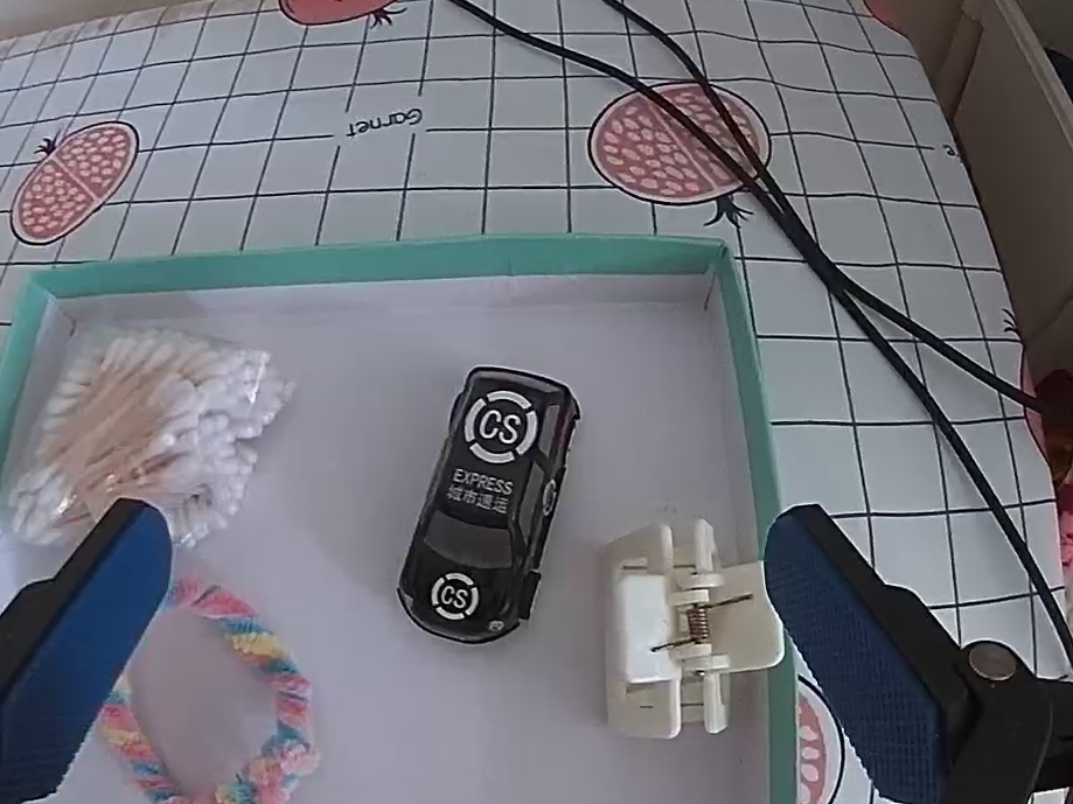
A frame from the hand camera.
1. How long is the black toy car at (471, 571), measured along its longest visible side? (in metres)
0.070 m.
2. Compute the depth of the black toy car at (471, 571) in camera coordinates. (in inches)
6.5 in.
